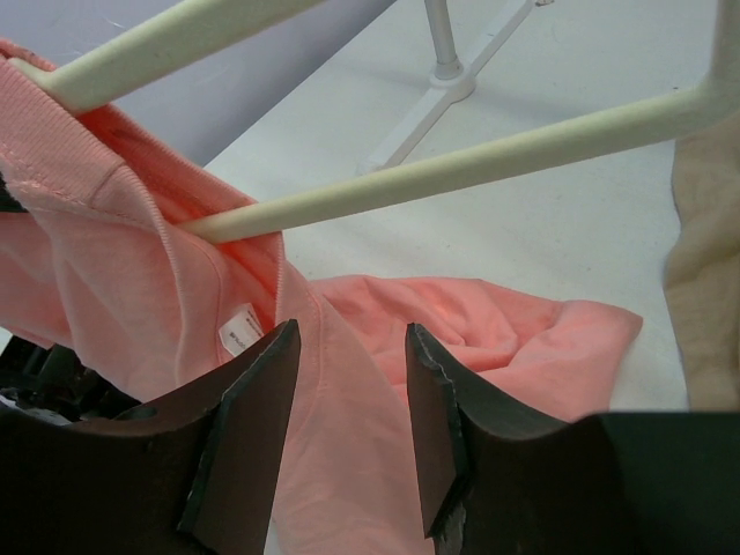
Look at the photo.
Is the t-shirt at pixel <128, 266> right of the gripper or left of it? Tell me briefly.

Should be left.

What's the distance to the t-shirt at pixel <128, 266> from the camera position in centimeters? Tell me briefly.

16.1 cm from the camera.

